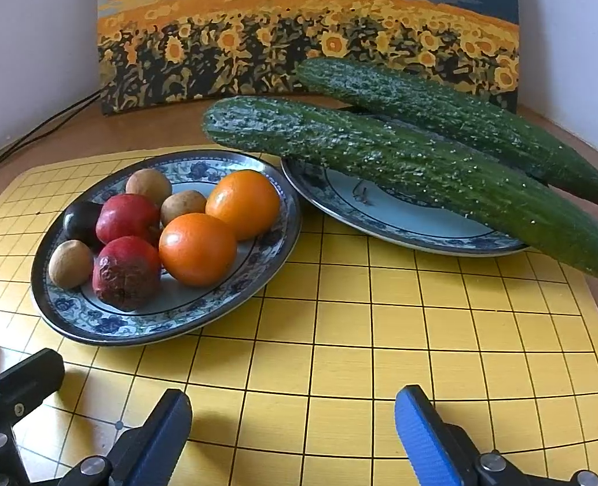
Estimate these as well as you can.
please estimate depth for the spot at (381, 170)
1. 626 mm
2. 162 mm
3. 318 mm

2

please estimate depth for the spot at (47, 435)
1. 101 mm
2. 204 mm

1

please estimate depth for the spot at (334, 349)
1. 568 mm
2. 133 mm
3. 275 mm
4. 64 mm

2

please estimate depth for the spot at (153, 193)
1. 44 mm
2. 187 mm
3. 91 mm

2

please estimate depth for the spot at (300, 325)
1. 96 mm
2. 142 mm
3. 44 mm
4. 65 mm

2

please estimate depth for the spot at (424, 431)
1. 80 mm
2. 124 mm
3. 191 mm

1

